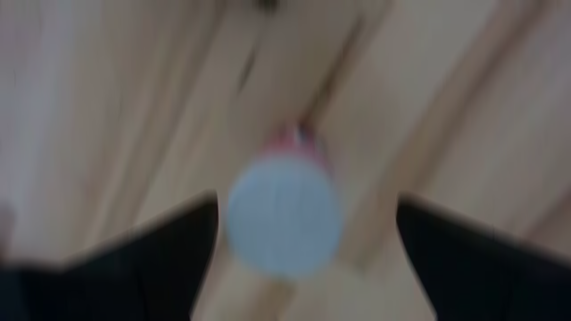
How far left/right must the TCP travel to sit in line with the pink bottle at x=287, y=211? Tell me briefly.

Should be 10mm to the left.

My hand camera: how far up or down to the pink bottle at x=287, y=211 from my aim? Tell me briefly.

Offset is 12mm up.

